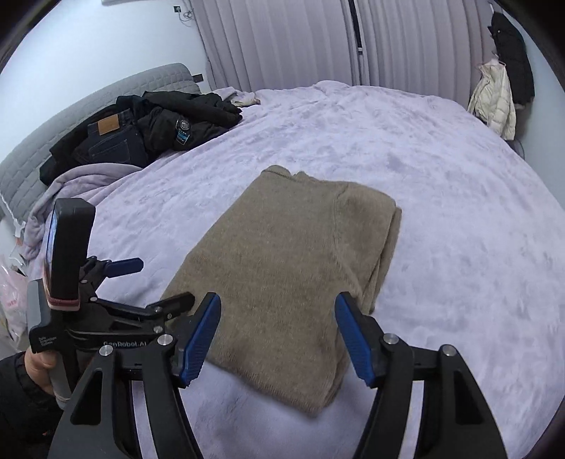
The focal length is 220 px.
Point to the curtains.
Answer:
(283, 42)

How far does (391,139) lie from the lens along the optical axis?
0.412 metres

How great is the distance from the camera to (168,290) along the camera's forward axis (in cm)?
21.2

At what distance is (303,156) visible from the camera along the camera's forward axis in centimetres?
42.5

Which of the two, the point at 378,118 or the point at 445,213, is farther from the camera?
the point at 378,118

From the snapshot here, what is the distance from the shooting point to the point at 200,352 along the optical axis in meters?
0.078

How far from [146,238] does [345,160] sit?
0.392 metres

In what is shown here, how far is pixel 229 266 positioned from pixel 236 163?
305 mm

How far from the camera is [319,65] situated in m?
1.259

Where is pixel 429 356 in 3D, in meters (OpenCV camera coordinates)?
(0.061, 0.047, 0.062)

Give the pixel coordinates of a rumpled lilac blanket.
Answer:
(74,183)

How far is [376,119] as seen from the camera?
52.8cm

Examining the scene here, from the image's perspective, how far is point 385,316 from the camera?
172 mm

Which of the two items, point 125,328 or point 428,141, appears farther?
point 428,141

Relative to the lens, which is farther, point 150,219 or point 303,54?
point 303,54

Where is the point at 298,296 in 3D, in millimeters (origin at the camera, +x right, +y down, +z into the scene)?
(19, 49, 187)

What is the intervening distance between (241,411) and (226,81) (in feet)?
7.745

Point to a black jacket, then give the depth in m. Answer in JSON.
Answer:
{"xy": [183, 120], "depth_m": 0.583}

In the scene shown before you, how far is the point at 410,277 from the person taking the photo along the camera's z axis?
0.638 ft

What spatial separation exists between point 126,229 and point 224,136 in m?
0.431
